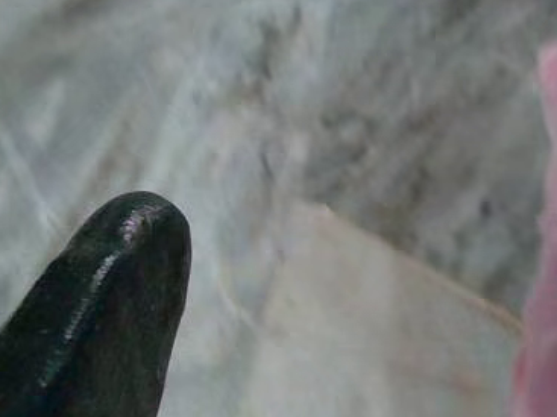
[INFO] depth order pixel x=17, y=314 vs pixel x=167, y=155 - farther: pixel x=167, y=155
[INFO] pixel x=114, y=125 camera range: 935 mm
[INFO] farthest of pixel x=468, y=9 and pixel x=46, y=323: pixel x=468, y=9
[INFO] estimated depth of pixel x=398, y=72: 805 mm
[INFO] depth at pixel x=327, y=191: 698 mm
[INFO] true distance pixel x=327, y=191 to pixel x=167, y=155: 257 mm
[INFO] pixel x=468, y=9 distance from pixel x=17, y=314: 882 mm
